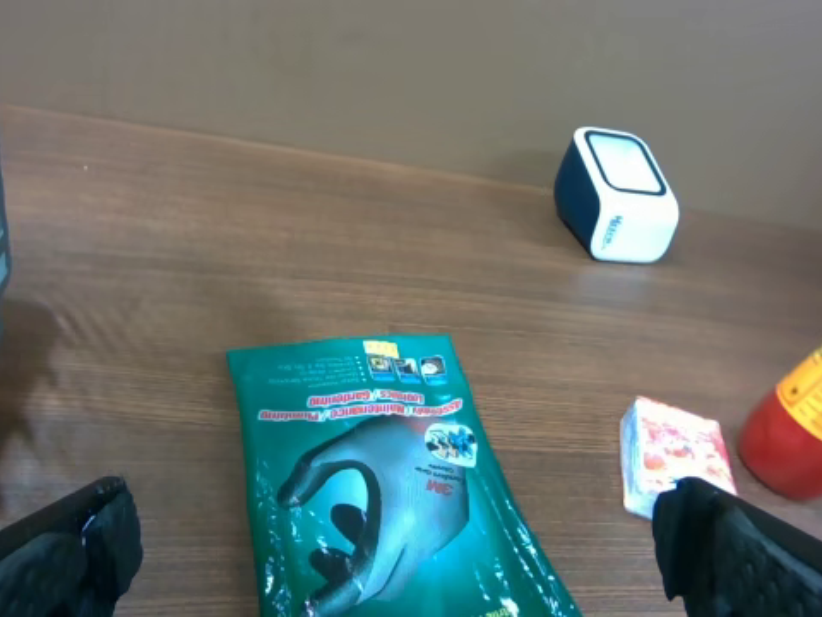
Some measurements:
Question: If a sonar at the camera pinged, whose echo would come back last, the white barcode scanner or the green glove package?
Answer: The white barcode scanner.

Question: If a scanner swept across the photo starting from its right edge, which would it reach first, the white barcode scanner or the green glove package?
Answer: The white barcode scanner.

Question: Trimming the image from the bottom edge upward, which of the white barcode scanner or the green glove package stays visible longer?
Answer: The white barcode scanner.

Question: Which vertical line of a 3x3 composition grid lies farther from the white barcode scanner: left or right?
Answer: Left.

